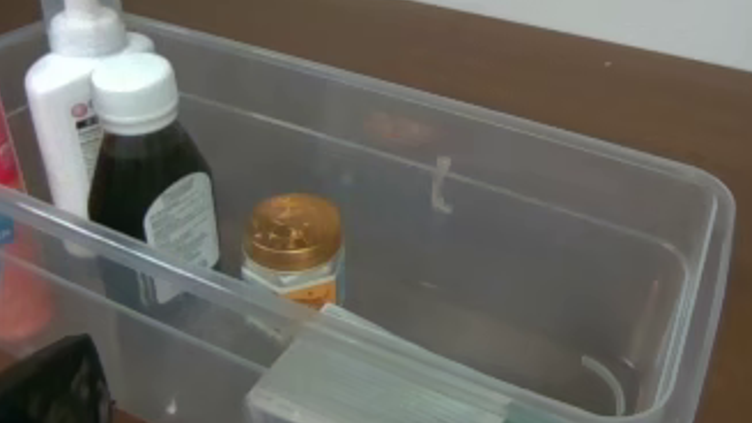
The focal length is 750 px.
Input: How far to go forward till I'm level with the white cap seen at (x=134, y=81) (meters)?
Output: Approximately 0.186 meters.
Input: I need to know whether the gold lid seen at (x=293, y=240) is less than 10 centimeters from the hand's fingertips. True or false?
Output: False
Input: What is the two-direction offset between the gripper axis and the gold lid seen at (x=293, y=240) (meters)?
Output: To line the gripper up with the gold lid seen at (x=293, y=240) in its own frame, it should move 0.073 meters left and 0.107 meters down.
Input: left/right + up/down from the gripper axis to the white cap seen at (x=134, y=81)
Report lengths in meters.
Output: The alignment correction needed for the white cap seen at (x=134, y=81) in the gripper's frame is 0.127 meters left and 0.038 meters down.
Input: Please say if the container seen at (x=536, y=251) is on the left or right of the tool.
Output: From what I can see, right.
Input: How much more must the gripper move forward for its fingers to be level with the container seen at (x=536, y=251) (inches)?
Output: About 7.3 inches, forward only.
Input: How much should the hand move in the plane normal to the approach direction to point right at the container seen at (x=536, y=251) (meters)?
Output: The gripper should go 0.028 meters right and 0.113 meters down.
